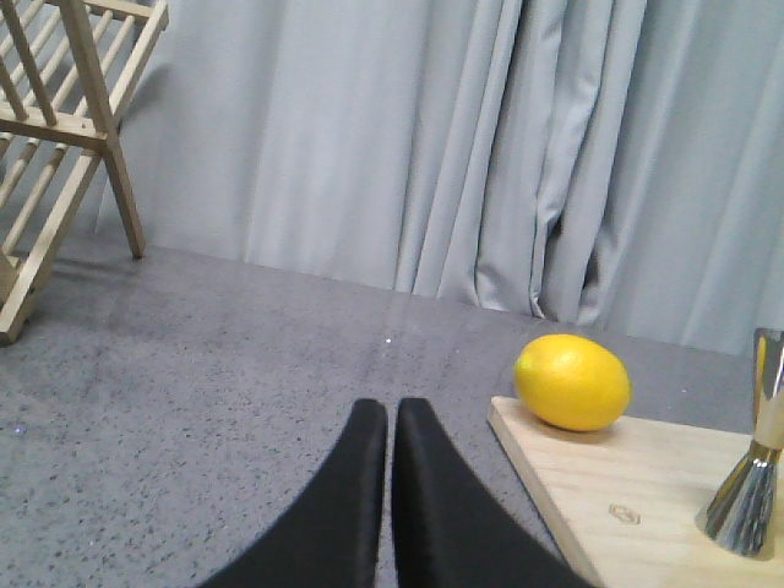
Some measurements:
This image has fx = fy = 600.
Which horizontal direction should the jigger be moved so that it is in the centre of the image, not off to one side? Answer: Left.
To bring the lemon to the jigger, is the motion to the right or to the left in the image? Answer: Right.
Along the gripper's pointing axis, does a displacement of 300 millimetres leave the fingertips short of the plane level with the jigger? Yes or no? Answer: No.
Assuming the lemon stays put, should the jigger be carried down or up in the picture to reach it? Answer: Up.
